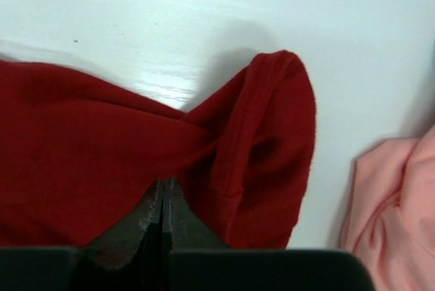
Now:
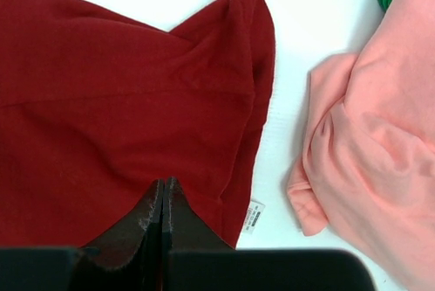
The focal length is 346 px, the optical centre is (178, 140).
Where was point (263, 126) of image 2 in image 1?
[293, 227]
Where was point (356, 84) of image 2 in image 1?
[413, 183]
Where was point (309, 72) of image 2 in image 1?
[353, 160]
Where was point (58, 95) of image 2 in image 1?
[38, 196]
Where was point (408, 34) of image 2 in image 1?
out of view
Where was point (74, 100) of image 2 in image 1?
[59, 201]
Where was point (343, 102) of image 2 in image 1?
[399, 206]
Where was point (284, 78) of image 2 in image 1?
[324, 166]
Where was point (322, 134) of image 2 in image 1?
[370, 244]
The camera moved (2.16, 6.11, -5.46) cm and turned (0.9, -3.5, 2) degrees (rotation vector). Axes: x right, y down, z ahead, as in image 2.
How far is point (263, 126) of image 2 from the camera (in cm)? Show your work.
Match in image 1: (293, 227)
Lens distortion: small
Corrected for the turn = (293, 227) rotated by (-0.9, 3.5, -2) degrees = (321, 230)
Shift in y = 230 - 126 = 104 px
Pixels from centre = 230 - 140 = 90 px
Depth = (focal length * move down - pixels from centre * move ahead) / shift = (346 * 6.11 - 90 * (-5.46)) / 104 = (2114.06 - (-491.4)) / 104 = 2605.46 / 104 = 25.1 cm
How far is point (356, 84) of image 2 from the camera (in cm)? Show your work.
Match in image 1: (413, 183)
Lens distortion: small
Corrected for the turn = (413, 183) rotated by (-0.9, 3.5, -2) degrees = (447, 182)
Shift in y = 182 - 84 = 98 px
Pixels from centre = 182 - 140 = 42 px
Depth = (focal length * move down - pixels from centre * move ahead) / shift = (346 * 6.11 - 42 * (-5.46)) / 98 = (2114.06 - (-229.32)) / 98 = 2343.38 / 98 = 23.9 cm
